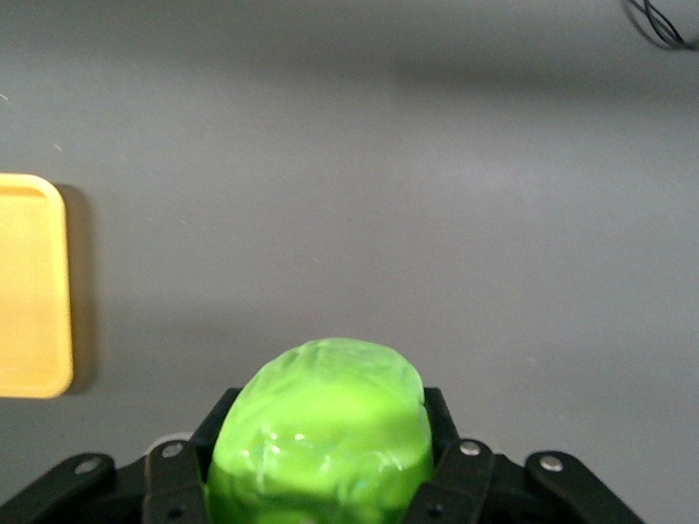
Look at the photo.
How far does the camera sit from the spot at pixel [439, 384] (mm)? approximately 527 mm
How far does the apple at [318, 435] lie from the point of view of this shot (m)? approximately 0.122 m
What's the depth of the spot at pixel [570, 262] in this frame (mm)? approximately 504 mm
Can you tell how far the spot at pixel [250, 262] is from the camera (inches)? approximately 20.1 in
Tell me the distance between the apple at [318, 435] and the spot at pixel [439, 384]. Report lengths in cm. approximately 43.4 cm
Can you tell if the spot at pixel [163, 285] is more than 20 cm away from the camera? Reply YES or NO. YES
